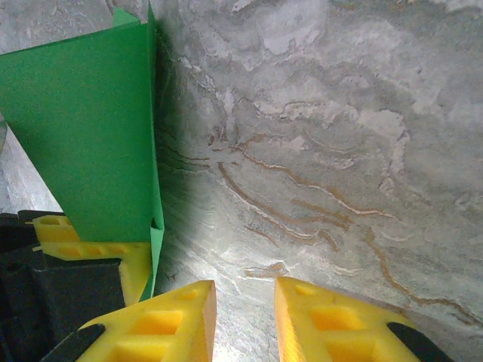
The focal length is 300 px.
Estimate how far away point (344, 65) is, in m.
0.085
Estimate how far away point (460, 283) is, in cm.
7.5
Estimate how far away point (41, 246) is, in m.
0.141
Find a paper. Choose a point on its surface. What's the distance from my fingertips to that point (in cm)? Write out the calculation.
Where the fingertips would meet: pixel (245, 292), depth ≈ 9.3 cm
Paper: pixel (76, 96), depth ≈ 12.1 cm
Forward = object depth - fingertip depth = 12.1 - 9.3 = 2.8 cm
Right of the fingertips ≈ -7.0 cm
Down from the fingertips ≈ -7.1 cm
Total distance = sqrt(forward^2 + right^2 + down^2) = sqrt(2.8^2 + (-7.0)^2 + (-7.1)^2) = 10.4 cm
